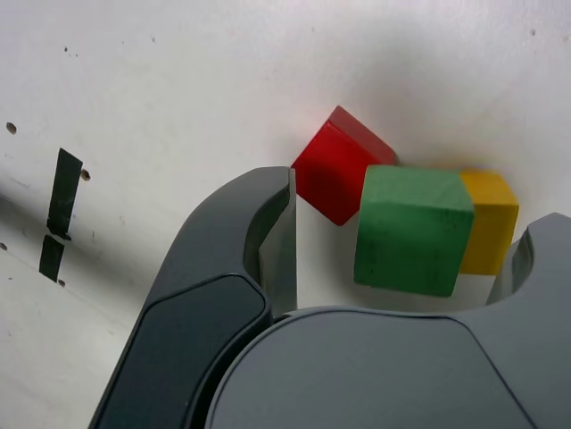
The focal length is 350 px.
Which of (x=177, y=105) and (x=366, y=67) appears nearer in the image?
(x=366, y=67)

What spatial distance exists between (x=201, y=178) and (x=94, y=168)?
0.292ft

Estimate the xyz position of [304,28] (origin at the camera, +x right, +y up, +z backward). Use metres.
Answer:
(0.011, 0.095, -0.177)

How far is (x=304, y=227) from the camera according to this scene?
234 mm

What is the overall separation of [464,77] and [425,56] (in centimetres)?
2.1

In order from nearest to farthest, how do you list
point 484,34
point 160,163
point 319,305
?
point 484,34 < point 160,163 < point 319,305

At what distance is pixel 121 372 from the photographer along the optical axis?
0.061m

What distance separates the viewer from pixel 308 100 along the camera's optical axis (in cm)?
19.3

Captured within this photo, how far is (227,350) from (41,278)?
14.44 inches

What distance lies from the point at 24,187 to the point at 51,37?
0.442ft

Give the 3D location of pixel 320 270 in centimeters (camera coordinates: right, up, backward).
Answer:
(2.7, -3.9, -24.7)

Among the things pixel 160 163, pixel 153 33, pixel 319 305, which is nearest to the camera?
pixel 153 33

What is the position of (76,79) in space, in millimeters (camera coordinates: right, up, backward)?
(-136, 89, -227)

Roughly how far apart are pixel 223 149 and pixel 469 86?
14.2 cm

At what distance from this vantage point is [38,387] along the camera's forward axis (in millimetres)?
454

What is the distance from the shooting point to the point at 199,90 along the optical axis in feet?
0.683

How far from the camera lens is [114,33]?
205mm

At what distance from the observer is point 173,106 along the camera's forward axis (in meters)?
0.218

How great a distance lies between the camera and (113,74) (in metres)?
0.218

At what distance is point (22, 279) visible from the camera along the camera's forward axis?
1.162ft

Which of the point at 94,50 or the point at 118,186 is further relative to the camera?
the point at 118,186

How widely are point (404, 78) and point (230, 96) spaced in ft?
0.318

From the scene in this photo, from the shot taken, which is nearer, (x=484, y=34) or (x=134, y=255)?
(x=484, y=34)
